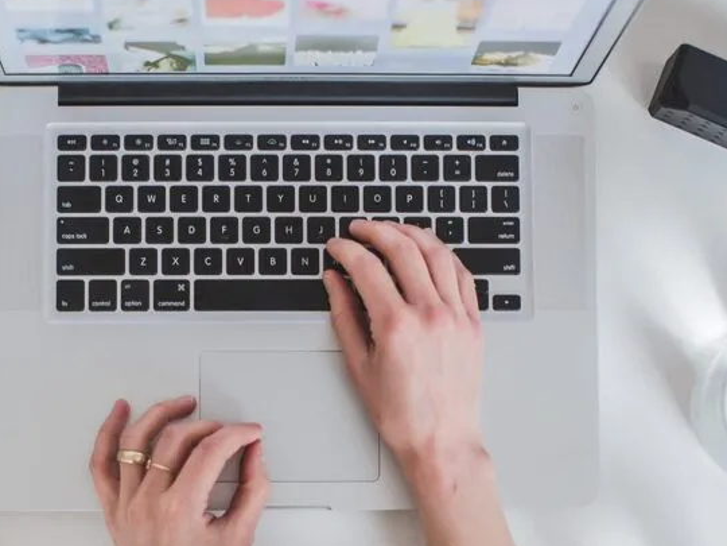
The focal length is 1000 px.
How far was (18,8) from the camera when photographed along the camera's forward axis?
65 cm

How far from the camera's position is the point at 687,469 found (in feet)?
2.59

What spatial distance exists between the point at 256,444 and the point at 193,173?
21cm

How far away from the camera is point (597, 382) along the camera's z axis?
0.77 m

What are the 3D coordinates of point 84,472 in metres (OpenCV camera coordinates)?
(-0.21, 0.15, 0.73)

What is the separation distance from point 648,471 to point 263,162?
0.38 meters

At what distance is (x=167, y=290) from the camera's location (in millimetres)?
734

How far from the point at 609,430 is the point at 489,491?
12cm

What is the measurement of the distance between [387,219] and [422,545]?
251 millimetres

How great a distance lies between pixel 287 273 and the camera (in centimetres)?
75

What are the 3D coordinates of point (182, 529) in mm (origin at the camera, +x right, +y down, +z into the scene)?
(-130, 183, 702)

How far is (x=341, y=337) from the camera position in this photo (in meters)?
0.74

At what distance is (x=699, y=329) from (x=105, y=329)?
0.46 meters

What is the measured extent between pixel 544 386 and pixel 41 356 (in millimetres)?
378

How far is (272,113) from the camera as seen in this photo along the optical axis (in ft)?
2.48

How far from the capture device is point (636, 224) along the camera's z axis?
0.81 m

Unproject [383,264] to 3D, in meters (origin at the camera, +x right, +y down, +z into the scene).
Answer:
(0.01, -0.01, 0.74)

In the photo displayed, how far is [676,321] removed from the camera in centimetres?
81
